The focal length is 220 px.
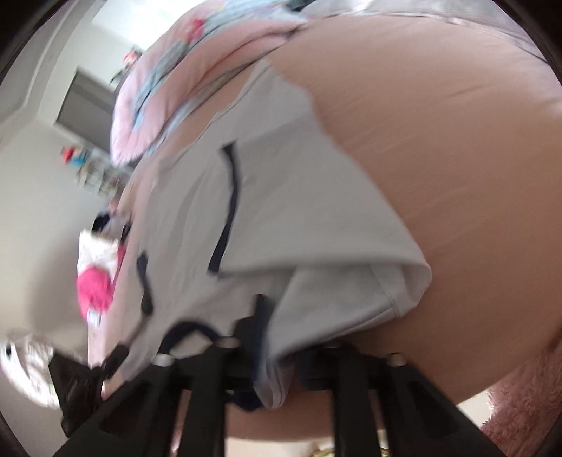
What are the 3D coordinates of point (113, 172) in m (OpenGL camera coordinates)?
(-2.191, 0.943, -2.095)

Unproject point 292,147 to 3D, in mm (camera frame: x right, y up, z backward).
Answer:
(10, 84, -173)

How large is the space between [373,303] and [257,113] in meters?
0.269

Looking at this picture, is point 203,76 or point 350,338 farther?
point 203,76

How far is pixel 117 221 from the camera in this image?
1.863ft

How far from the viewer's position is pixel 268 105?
9.77 inches

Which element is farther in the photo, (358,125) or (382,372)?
(358,125)

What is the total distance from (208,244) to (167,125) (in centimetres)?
85.2

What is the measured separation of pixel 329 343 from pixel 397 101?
18.2 cm

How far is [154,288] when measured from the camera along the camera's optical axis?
0.224 metres

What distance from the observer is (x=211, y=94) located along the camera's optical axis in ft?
2.067

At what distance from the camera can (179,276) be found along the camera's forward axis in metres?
0.196

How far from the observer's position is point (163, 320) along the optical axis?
188 millimetres

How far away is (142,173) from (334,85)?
965mm

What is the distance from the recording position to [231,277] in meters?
0.148

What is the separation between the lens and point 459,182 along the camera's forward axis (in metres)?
0.084

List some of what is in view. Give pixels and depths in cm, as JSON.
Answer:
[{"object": "sheet", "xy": [439, 158], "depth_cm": 9.6}]

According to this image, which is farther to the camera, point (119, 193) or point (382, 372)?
point (119, 193)
